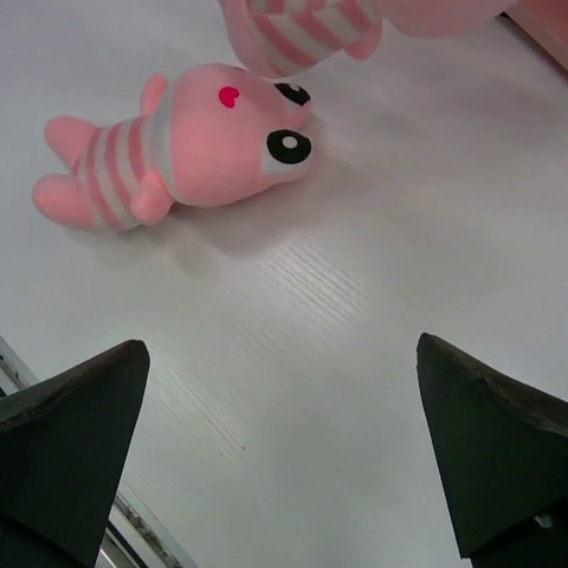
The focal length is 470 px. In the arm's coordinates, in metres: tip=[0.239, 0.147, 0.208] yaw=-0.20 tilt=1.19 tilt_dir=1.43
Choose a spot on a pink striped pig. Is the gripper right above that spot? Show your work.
Pink striped pig: pixel (214, 136)
Spot straight below the gripper: (336, 394)
Offset right in the picture ≈ -0.060 m
Offset up in the picture ≈ 0.150 m
Picture right, in the arm's axes = (cos(yaw), sin(yaw)) = (cos(-0.20), sin(-0.20)) = (0.980, -0.199)
Picture up, in the arm's axes = (-sin(yaw), cos(yaw)) = (0.199, 0.980)
Move = offset right × picture right + offset up × picture up = -0.060 × (0.980, -0.199) + 0.150 × (0.199, 0.980) = (-0.029, 0.159) m
Target = tip + move = (0.239, 0.147) + (-0.029, 0.159) = (0.210, 0.306) m
Length of the move = √((-0.029)² + 0.159²) = 0.162 m
Lined up (within 0.02 m)? 0.162 ≥ 0.02, so no
